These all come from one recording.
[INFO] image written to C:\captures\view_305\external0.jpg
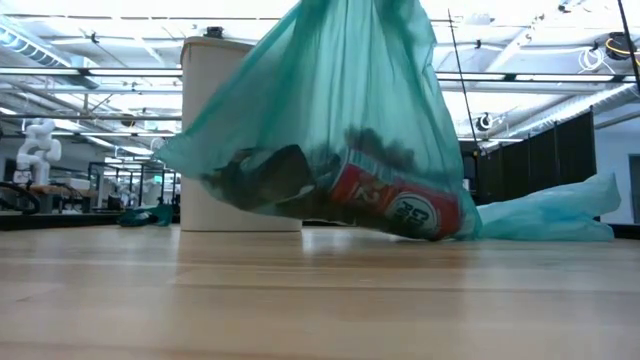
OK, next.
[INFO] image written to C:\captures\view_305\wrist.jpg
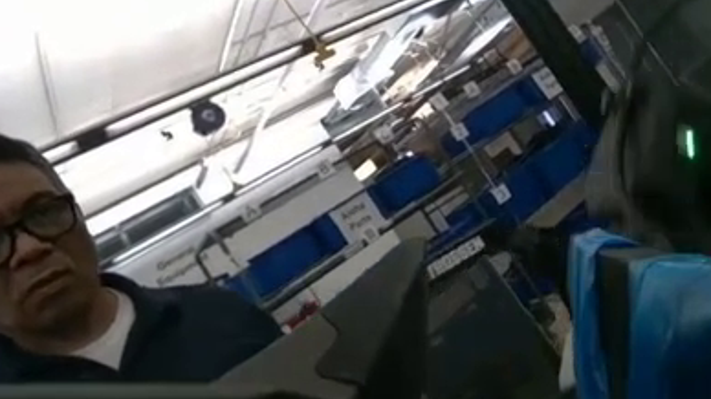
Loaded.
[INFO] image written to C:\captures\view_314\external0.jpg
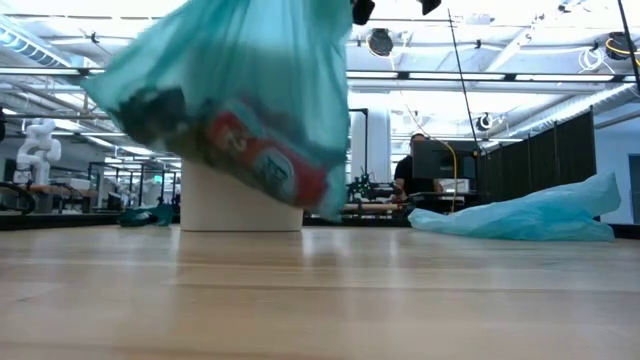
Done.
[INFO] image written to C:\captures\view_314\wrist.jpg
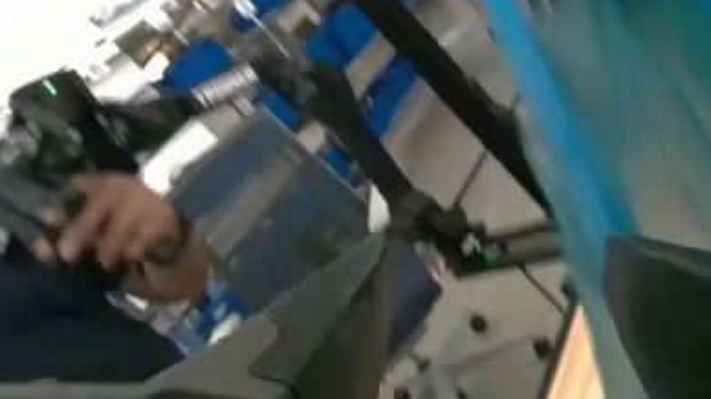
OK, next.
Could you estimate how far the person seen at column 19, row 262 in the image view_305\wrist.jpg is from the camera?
0.65 m.
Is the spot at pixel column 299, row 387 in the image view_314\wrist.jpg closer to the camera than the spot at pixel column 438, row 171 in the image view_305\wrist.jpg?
Yes.
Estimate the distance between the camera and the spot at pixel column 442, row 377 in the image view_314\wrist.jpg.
1.90 m.
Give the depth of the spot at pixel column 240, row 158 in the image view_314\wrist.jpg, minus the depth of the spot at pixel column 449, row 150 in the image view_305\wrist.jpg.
-1.94 m.
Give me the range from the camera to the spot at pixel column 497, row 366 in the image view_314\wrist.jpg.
1.95 m.
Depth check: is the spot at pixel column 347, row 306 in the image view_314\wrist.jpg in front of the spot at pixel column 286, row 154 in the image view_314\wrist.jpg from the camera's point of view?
Yes.
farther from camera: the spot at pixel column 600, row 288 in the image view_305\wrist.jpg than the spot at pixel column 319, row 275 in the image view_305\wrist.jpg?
No.
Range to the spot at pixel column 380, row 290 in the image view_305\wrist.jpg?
0.08 m.
